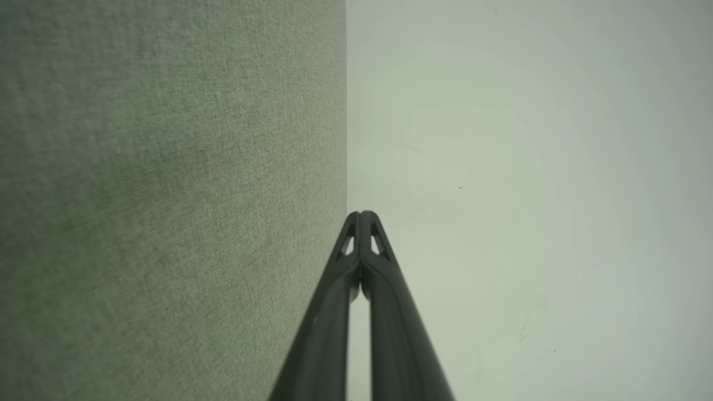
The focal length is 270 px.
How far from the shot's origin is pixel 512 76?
0.358 metres

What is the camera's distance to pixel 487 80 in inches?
14.19

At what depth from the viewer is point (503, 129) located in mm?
367

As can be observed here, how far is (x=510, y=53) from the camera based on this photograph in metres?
0.356

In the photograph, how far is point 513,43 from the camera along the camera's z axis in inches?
13.98
